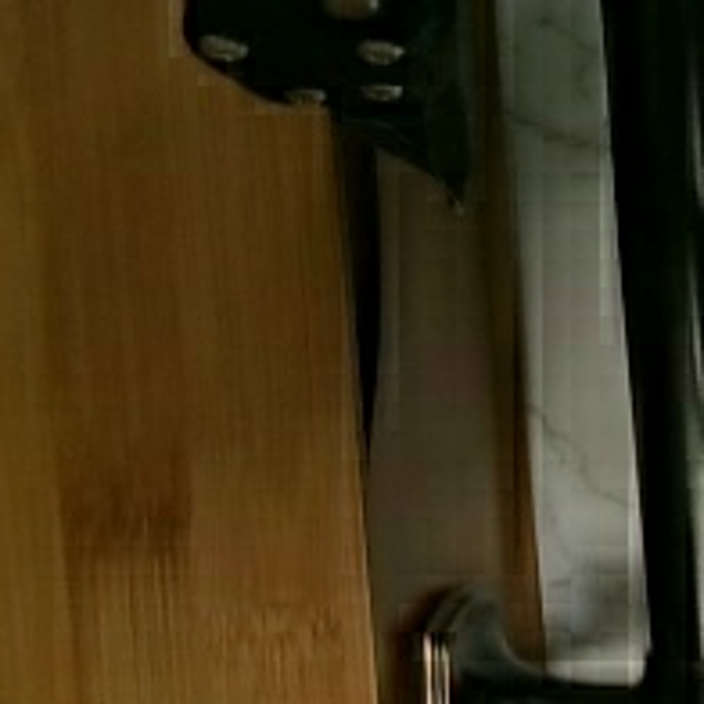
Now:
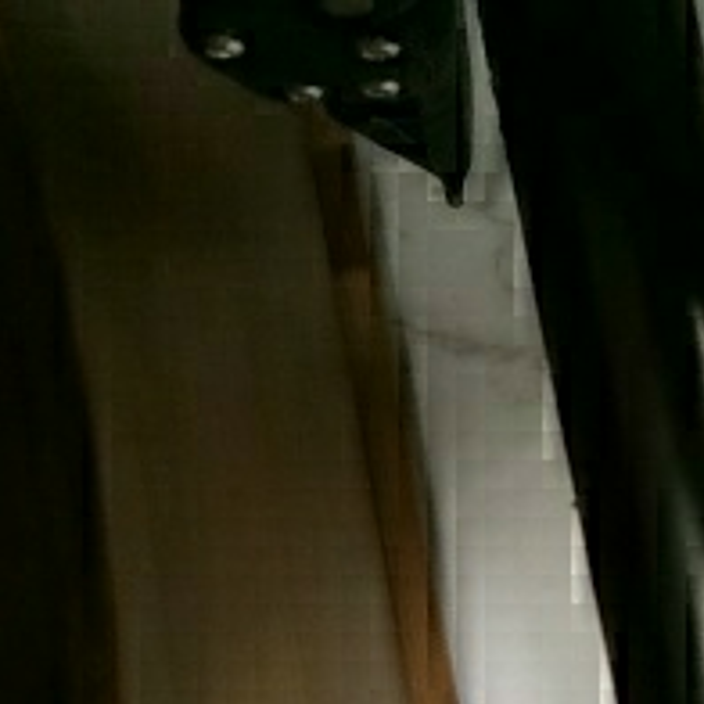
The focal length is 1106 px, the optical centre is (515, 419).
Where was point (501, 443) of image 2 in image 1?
[567, 203]
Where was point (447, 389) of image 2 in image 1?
[534, 162]
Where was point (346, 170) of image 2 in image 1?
out of view
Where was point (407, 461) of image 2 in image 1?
[503, 208]
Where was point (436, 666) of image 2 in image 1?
[509, 346]
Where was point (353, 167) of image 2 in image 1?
out of view
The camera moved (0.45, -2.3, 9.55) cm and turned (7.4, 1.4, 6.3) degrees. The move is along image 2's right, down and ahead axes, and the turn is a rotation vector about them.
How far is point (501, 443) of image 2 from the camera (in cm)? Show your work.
In image 1: (567, 203)
Lens distortion: small
Corrected for the turn = (567, 203) rotated by (-7.4, -1.4, -6.3) degrees = (523, 345)
Disparity in y = 345 - 443 = -98 px
Pixels from centre = 345 - 419 = -74 px
Depth = (focal length * move down - pixels from centre * move ahead) / disparity = (1106 * (-2.3) - (-74) * 9.55) / (-98) = (-2543.8 - (-706.7)) / (-98) = -1837.1 / (-98) = 18.7 cm
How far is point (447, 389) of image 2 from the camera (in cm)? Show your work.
In image 1: (534, 162)
Lens distortion: small
Corrected for the turn = (534, 162) rotated by (-7.4, -1.4, -6.3) degrees = (487, 310)
Disparity in y = 310 - 389 = -79 px
Pixels from centre = 310 - 419 = -109 px
Depth = (focal length * move down - pixels from centre * move ahead) / disparity = (1106 * (-2.3) - (-109) * 9.55) / (-79) = (-2543.8 - (-1040.95)) / (-79) = -1502.85 / (-79) = 19.0 cm
